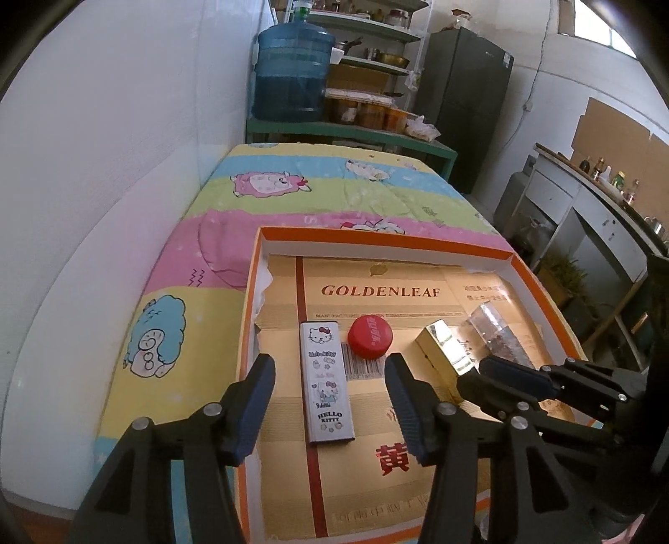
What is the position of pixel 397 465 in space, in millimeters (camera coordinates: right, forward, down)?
(39, 123, 102)

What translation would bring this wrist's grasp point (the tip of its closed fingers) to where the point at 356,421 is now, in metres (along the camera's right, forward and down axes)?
(0.015, 0.009, 0.042)

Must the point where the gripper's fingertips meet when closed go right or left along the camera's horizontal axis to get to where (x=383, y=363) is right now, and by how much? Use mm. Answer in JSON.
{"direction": "right", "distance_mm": 36}

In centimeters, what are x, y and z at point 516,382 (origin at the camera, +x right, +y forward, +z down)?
(11.7, 12.3, 5.7)

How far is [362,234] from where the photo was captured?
0.229 meters

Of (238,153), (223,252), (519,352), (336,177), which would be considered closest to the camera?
(519,352)

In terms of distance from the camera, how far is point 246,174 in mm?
377

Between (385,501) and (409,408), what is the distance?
0.080 meters

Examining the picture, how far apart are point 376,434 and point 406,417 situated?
6.3 centimetres

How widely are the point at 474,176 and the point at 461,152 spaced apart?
0.295 m

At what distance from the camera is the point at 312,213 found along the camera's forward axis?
30.3 centimetres

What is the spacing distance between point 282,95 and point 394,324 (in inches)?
34.52

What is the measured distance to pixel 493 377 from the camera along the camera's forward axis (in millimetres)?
139

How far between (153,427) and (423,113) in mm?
2225

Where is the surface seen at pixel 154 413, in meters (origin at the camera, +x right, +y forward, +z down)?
(-0.110, 0.119, 0.076)

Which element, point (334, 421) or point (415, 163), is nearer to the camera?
point (334, 421)

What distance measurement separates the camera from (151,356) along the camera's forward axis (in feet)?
0.476

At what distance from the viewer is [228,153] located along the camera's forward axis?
50.6 centimetres

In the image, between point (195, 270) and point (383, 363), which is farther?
point (195, 270)

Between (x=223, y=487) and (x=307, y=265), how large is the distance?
0.199m

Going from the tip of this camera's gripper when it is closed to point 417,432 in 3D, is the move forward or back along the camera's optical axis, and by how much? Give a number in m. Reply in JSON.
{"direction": "back", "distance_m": 0.060}

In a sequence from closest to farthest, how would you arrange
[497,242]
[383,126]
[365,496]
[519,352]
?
[365,496] < [519,352] < [497,242] < [383,126]

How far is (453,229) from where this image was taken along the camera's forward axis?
339 millimetres

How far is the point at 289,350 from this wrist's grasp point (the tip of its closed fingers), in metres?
0.042

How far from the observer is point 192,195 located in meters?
0.316

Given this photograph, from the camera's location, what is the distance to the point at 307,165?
1.423 feet

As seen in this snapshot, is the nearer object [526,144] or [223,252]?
[223,252]
